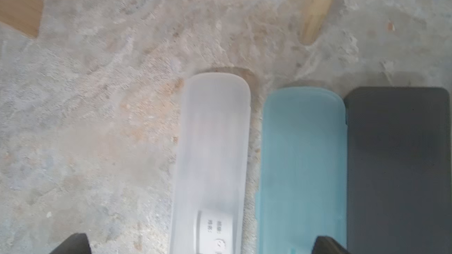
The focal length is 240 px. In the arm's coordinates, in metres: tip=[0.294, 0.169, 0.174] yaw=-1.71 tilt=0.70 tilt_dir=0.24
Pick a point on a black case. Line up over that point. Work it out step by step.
Black case: at (399, 166)
Going straight down, the gripper lands at: (245, 191)
Error right in the picture ≈ 0.130 m
Error up in the picture ≈ 0.026 m
Picture right, in the arm's axes = (cos(yaw), sin(yaw)) = (cos(-1.71), sin(-1.71)) = (-0.139, -0.990)
Picture up, in the arm's axes = (-sin(yaw), cos(yaw)) = (0.990, -0.139)
Move = error right × picture right + error up × picture up = 0.130 × (-0.139, -0.990) + 0.026 × (0.990, -0.139) = (0.008, -0.132) m
Goal = tip + move = (0.294, 0.169) + (0.008, -0.132) = (0.302, 0.037) m
Length of the move = √(0.008² + (-0.132)²) = 0.132 m
Lined up before moving (within 0.02 m)? 0.132 ≥ 0.02, so no
